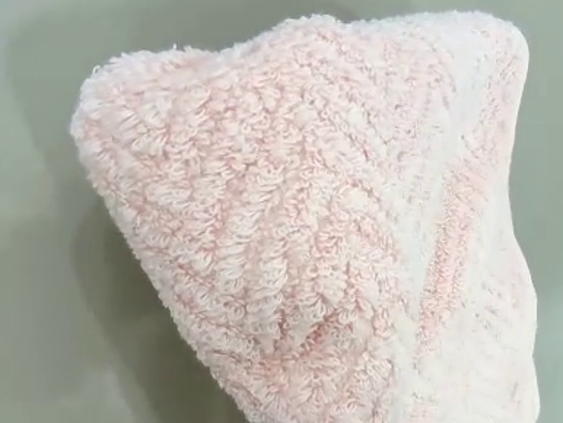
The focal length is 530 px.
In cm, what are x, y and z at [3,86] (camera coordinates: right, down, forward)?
(-8.5, -4.0, 14.4)

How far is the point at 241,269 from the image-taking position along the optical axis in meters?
0.110

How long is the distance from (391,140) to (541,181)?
0.840 ft

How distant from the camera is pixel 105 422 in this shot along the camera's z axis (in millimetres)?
166

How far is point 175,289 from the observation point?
0.113m

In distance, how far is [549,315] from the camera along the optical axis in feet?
1.145

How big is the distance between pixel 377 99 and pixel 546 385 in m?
0.331

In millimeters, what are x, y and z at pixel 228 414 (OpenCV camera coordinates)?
(-22, 78, 194)

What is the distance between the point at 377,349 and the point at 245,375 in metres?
0.029

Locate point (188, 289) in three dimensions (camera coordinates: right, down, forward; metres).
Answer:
(-0.020, 0.017, 0.112)

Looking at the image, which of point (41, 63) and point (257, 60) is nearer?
point (257, 60)

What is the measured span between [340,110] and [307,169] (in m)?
0.018

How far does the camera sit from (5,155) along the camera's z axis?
14.6cm

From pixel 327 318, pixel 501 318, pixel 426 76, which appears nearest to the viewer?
pixel 327 318

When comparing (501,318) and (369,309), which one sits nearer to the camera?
(369,309)

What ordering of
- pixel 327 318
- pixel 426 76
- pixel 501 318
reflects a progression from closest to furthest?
pixel 327 318
pixel 426 76
pixel 501 318

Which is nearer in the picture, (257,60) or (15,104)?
(257,60)

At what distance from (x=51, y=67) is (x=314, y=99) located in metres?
0.090

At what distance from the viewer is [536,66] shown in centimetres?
32.4

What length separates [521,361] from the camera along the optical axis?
183 millimetres

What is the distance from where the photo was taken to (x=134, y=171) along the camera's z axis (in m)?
0.112

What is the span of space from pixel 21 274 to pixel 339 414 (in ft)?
0.345

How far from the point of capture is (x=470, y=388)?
166 millimetres
